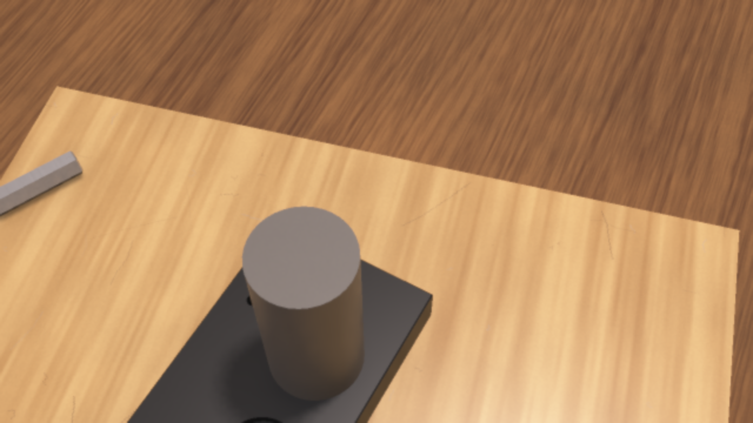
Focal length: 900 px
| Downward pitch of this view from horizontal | 57 deg |
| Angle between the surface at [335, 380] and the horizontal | 90 deg |
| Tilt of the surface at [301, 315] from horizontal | 90 deg |
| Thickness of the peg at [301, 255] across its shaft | 1.2 inches |
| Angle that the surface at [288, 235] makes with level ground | 0 deg |
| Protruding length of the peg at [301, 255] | 2.4 inches |
